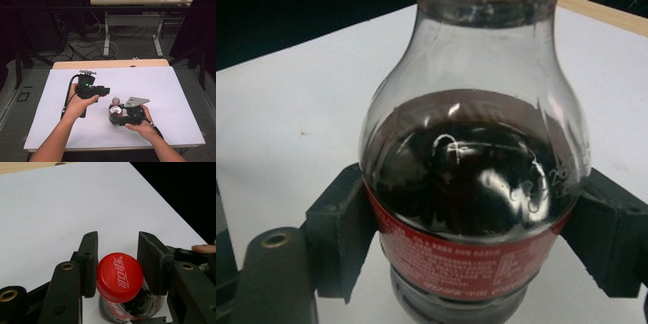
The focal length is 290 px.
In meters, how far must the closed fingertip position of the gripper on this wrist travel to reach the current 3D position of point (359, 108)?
0.224

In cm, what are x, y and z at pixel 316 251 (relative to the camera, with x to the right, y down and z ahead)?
(-2.8, 2.2, 7.2)

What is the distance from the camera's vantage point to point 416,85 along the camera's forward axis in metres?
0.070

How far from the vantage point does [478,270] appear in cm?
7.3

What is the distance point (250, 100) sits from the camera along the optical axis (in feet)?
1.107

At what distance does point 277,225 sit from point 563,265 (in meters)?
0.202

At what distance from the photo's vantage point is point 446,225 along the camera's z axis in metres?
0.067

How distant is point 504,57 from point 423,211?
0.038m

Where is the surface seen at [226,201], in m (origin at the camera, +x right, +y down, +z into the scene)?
(-0.167, 0.032, 0.242)

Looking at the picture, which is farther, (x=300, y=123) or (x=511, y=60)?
(x=300, y=123)

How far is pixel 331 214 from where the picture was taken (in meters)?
0.070

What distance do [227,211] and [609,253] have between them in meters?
0.263

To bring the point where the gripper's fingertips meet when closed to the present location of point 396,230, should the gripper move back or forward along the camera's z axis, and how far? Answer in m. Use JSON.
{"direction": "back", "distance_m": 0.038}

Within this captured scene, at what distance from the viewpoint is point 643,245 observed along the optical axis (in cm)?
7.0

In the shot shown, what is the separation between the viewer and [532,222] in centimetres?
6.8

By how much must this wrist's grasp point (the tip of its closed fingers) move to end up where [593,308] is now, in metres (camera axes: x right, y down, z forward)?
(0.079, 0.077, 0.050)

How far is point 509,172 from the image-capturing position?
0.065m

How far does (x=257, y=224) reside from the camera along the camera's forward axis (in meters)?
0.224

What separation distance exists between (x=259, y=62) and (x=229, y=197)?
235 mm

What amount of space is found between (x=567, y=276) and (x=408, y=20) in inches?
16.14

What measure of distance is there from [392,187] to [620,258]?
2.35 inches

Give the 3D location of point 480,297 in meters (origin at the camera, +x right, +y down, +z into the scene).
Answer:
(0.013, 0.038, 0.081)

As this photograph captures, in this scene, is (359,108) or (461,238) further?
(359,108)

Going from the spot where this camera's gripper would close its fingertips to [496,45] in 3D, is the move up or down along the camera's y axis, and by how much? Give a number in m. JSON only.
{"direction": "up", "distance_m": 0.030}

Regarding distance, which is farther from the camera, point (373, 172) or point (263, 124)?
point (263, 124)
